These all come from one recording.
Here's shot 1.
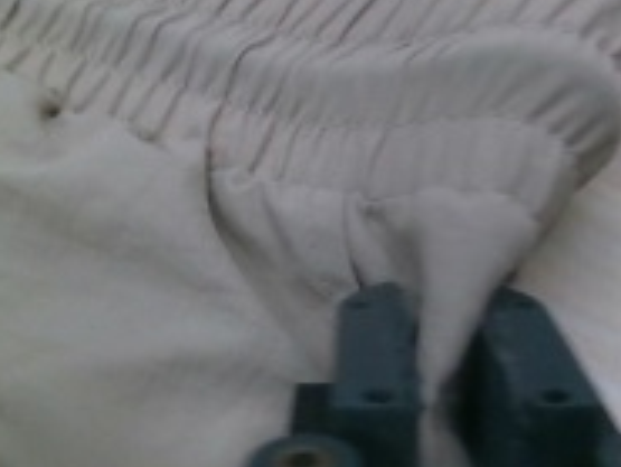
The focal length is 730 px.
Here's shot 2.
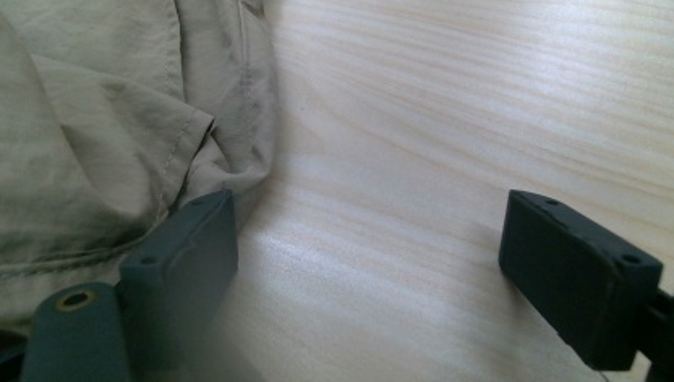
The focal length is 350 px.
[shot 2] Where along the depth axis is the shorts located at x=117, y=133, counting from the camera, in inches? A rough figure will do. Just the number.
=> 4
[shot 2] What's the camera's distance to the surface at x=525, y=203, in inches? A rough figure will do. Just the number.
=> 3
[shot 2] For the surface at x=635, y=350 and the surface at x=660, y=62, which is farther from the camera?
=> surface at x=660, y=62
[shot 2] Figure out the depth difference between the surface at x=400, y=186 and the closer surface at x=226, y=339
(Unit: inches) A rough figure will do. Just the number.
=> 1
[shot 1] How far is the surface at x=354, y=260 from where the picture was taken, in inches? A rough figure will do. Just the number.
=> 4
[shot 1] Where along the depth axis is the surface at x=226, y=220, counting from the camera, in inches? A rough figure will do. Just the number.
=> 5
